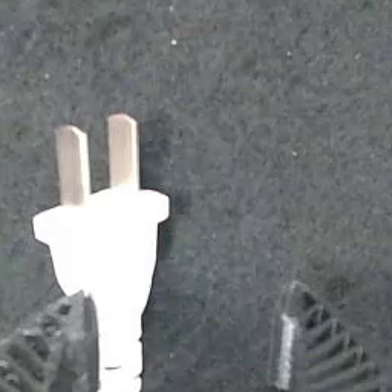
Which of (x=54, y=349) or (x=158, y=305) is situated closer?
(x=54, y=349)

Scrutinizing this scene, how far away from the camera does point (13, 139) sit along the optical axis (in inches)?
5.02

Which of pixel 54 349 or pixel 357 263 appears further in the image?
pixel 357 263

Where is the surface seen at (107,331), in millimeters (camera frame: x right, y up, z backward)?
(-15, -23, -119)

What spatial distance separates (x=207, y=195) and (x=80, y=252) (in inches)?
1.11

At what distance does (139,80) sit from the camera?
130 mm

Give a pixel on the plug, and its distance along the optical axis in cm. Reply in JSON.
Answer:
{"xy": [103, 233], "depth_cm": 11.6}

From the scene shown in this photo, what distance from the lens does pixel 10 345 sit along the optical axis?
106 millimetres

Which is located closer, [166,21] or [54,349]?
[54,349]

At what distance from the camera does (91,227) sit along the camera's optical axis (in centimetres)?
11.6

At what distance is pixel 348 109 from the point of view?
0.442 feet

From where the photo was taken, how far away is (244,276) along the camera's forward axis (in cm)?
13.4

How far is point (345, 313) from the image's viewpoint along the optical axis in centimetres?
13.6

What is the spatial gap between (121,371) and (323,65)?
6.8 centimetres

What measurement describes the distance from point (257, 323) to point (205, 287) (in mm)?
13

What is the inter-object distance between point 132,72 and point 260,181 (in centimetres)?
3.2

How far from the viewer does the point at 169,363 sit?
5.22 inches

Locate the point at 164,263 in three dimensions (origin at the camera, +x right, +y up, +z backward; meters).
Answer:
(-0.006, -0.013, -0.132)
